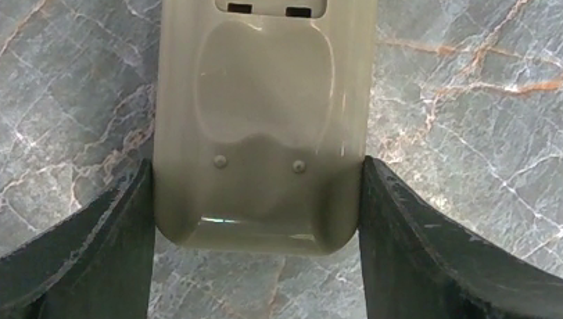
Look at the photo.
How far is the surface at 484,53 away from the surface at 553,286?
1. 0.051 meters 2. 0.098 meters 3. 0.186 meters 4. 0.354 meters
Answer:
2
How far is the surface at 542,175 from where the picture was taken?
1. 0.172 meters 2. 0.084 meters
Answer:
1
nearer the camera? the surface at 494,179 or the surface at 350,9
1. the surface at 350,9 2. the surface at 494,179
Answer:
1
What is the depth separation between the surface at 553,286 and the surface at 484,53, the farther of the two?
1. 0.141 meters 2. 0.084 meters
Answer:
2
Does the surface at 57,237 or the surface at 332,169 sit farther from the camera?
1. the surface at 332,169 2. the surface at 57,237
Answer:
1
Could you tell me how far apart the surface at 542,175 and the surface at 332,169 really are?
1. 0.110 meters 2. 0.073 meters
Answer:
2
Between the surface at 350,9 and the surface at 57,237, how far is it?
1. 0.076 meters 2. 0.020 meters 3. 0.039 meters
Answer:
1
